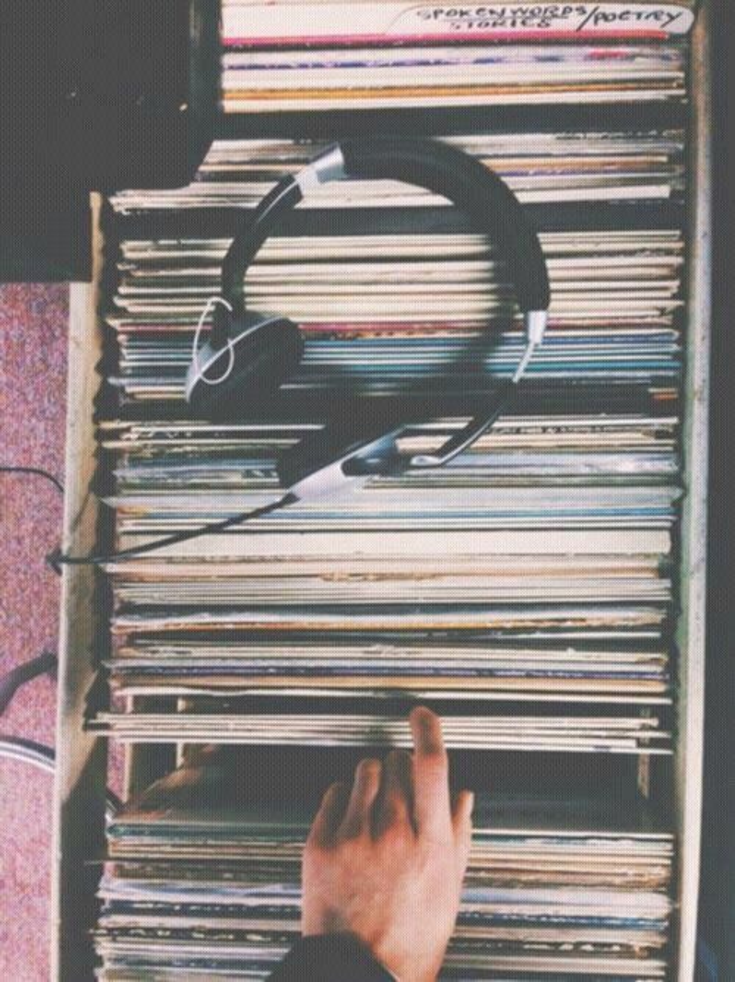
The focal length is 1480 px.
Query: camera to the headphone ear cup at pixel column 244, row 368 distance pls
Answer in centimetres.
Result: Approx. 78.1 cm.
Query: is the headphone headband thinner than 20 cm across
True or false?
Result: True.
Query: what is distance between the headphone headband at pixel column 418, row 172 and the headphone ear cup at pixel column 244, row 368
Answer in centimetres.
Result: Approx. 13.8 cm.
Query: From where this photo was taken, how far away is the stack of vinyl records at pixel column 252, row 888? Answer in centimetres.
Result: Approx. 83.5 cm.
